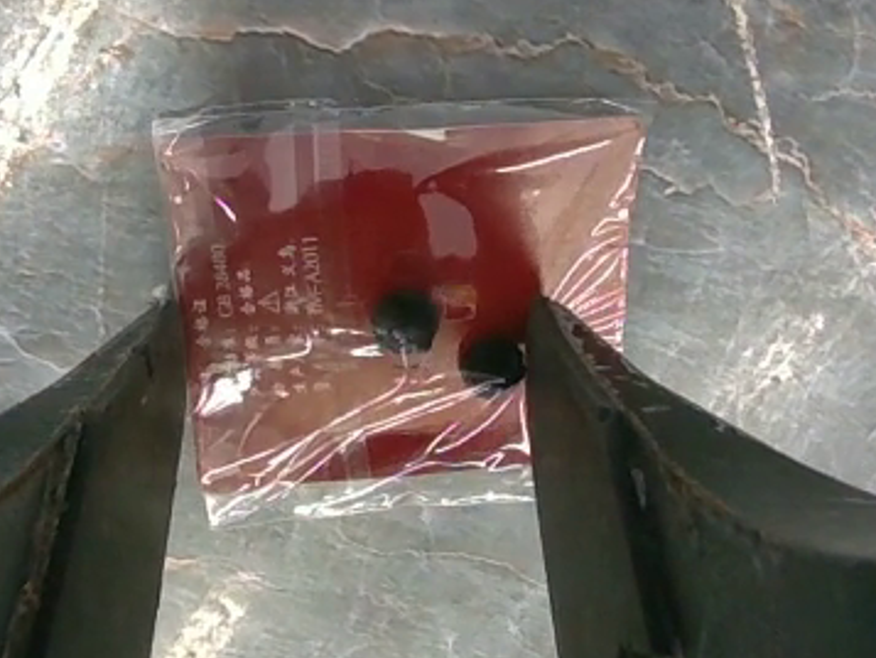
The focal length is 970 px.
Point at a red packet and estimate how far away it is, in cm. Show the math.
Position in the image: (366, 254)
Edge pixels: (185, 320), (625, 284)
Span in the image = √((625 - 185)² + (320 - 284)²) = 441 px
Actual span ≈ 6.8 cm
Distance = focal length × actual span / span in the image = 970 × 6.8 / 441 = 15.0 cm
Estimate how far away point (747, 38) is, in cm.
13.8
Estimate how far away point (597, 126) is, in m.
0.140
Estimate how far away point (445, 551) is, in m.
0.168
